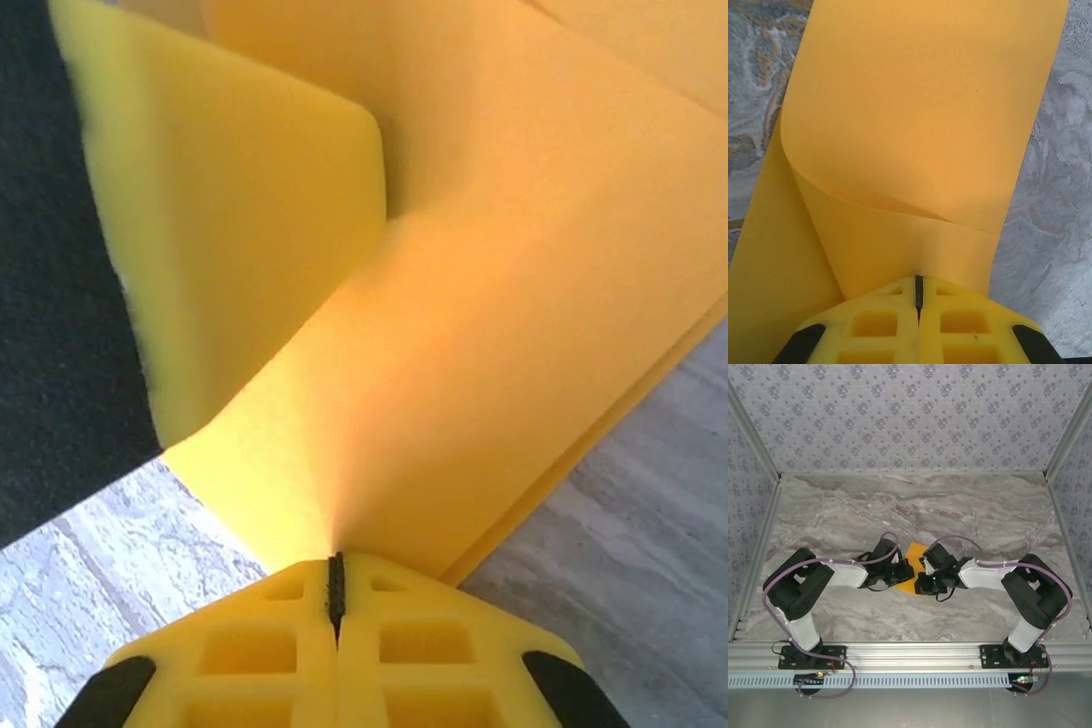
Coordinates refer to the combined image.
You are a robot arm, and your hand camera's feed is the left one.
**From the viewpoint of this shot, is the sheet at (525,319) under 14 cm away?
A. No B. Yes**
B

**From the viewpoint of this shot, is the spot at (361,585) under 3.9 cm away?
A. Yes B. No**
B

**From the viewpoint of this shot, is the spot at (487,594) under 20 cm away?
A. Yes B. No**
A

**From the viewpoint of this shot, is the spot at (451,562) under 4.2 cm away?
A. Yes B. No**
B

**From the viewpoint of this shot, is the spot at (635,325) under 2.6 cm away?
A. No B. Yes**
A

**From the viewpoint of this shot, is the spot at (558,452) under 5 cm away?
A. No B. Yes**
A

